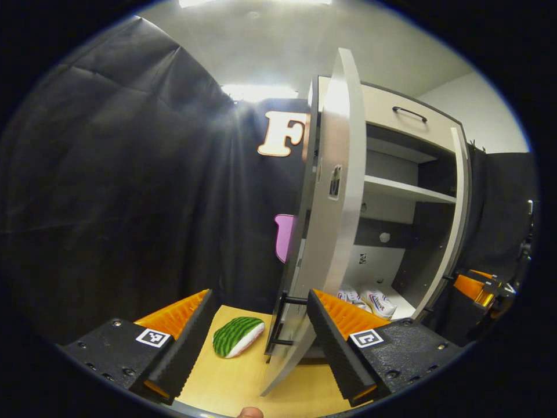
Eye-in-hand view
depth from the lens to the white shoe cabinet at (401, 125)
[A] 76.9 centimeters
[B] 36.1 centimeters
B
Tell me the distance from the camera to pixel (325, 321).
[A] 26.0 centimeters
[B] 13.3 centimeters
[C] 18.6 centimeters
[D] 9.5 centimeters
D
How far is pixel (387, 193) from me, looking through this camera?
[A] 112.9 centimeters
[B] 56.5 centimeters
B
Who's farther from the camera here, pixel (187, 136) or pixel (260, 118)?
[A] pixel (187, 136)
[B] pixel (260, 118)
B
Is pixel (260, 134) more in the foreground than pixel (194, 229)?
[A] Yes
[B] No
B
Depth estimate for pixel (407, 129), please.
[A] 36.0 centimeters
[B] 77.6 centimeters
A
